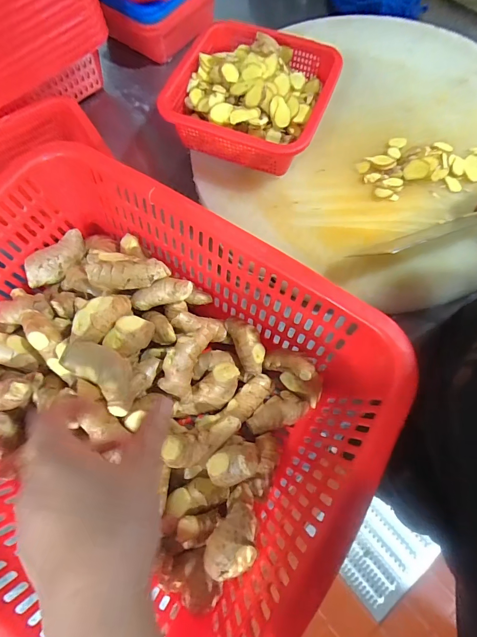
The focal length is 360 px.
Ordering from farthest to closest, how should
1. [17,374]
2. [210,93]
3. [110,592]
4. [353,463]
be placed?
[210,93] → [17,374] → [353,463] → [110,592]

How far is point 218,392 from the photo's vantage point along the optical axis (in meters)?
0.365

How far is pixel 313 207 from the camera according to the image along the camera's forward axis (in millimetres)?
431

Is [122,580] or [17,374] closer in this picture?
[122,580]

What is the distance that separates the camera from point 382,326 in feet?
0.936

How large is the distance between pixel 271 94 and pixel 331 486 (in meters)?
0.398

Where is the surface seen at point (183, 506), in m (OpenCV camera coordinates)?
(-0.051, 0.172, 0.326)

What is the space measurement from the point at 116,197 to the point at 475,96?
516 millimetres

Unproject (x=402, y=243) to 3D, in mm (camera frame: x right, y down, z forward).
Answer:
(189, -86, 409)

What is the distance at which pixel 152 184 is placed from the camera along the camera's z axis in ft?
1.107

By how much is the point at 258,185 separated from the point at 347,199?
0.110m

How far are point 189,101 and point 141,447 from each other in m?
0.397

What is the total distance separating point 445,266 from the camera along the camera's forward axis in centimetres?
39.7

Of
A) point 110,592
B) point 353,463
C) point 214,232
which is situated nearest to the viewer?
point 110,592

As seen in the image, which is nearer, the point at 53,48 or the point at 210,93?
the point at 210,93

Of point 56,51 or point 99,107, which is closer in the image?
point 56,51

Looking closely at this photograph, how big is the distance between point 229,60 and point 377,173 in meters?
0.218

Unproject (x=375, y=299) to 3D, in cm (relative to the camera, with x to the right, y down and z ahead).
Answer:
(15.5, -2.1, 40.4)

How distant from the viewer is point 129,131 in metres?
0.636

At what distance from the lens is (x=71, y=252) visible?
398 mm

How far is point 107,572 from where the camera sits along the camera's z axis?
5.80 inches

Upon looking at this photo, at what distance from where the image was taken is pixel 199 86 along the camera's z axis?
1.387ft

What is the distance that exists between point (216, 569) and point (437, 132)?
22.64 inches
